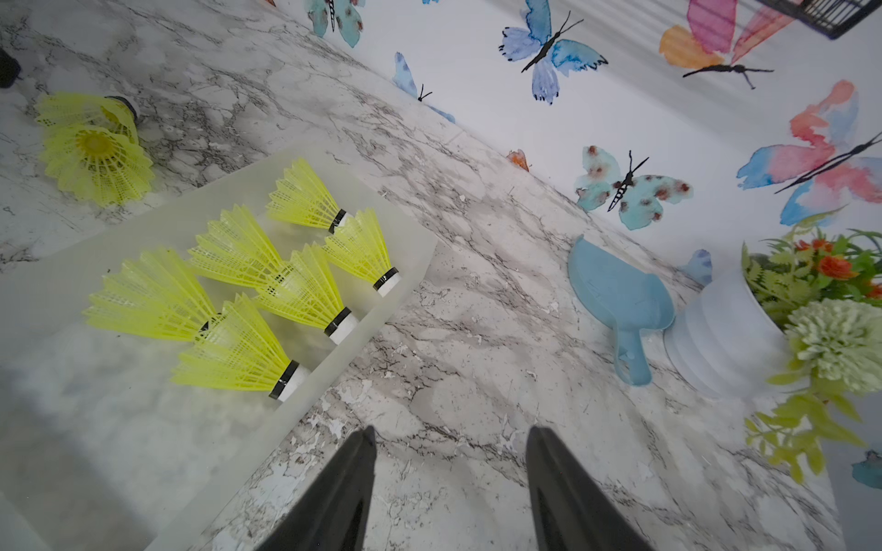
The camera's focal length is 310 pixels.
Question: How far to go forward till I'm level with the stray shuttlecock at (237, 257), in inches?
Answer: Approx. 5.6 inches.

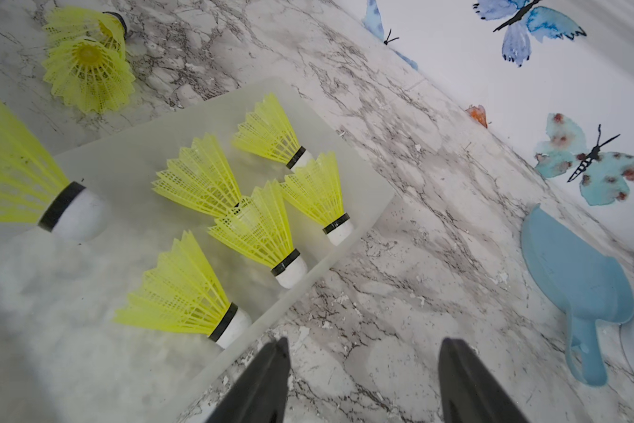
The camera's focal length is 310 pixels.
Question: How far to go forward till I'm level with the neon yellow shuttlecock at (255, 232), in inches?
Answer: Approx. 5.1 inches.

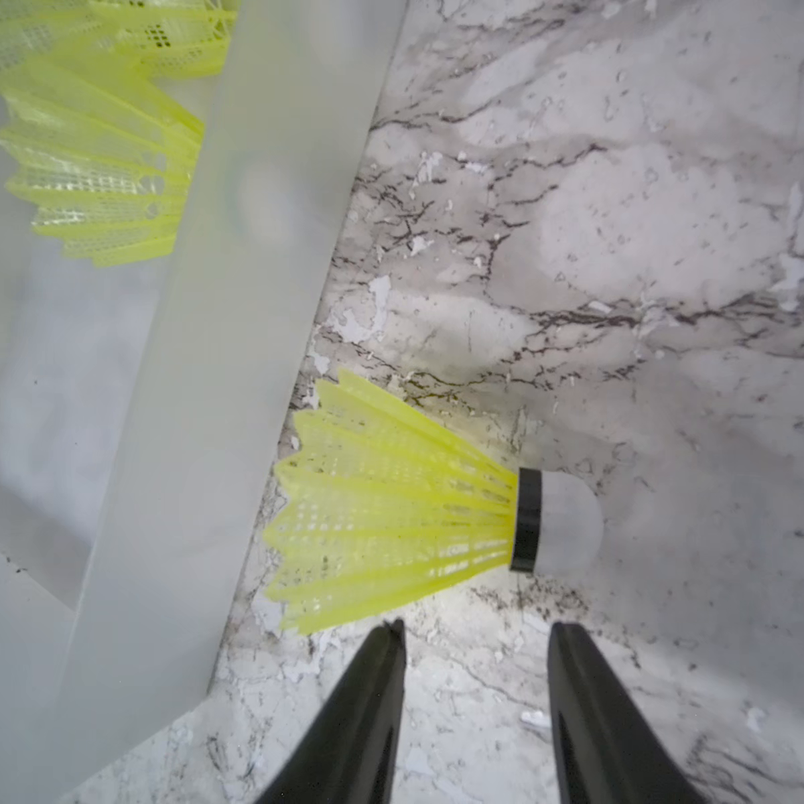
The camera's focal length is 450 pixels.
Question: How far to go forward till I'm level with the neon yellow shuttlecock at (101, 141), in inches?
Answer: Approx. 3.4 inches.

